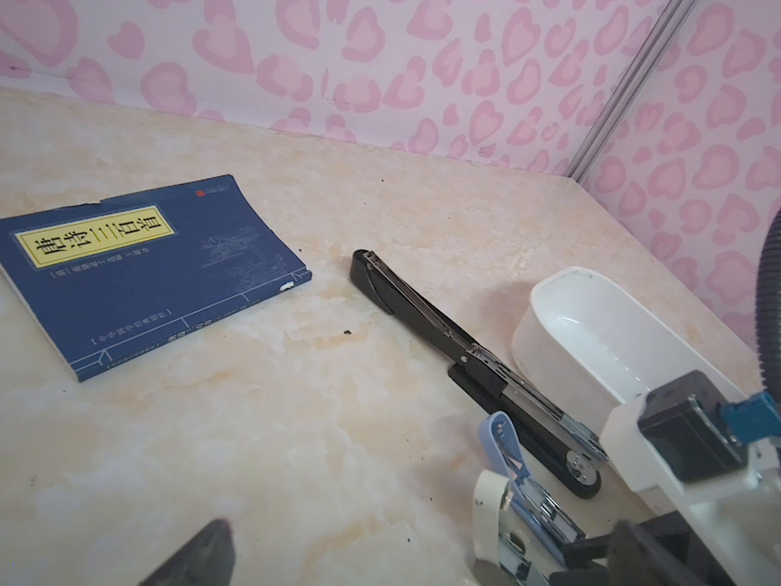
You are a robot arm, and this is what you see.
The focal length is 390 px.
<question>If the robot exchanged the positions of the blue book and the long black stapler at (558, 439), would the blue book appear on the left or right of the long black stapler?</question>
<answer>Right.</answer>
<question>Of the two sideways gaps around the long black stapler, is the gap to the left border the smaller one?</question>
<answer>No.</answer>
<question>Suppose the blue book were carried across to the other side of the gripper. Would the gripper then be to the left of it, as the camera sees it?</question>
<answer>Yes.</answer>
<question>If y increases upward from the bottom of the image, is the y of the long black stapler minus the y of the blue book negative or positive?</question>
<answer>Negative.</answer>
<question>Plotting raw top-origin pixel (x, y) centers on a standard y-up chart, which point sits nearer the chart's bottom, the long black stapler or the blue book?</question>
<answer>The blue book.</answer>
